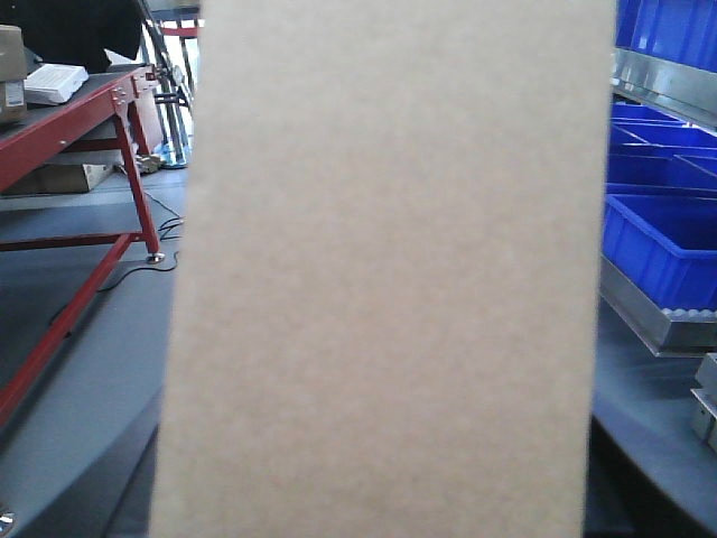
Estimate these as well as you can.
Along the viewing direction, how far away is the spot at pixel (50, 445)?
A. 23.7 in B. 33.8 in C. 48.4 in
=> C
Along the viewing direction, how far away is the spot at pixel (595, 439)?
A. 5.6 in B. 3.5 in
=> B
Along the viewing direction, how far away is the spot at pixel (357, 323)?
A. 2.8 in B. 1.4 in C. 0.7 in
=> A
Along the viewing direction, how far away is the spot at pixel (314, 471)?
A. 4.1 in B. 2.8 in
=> B
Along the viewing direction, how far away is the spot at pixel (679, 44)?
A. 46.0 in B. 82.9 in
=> A
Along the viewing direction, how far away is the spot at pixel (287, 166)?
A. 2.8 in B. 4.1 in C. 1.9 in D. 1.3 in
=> A
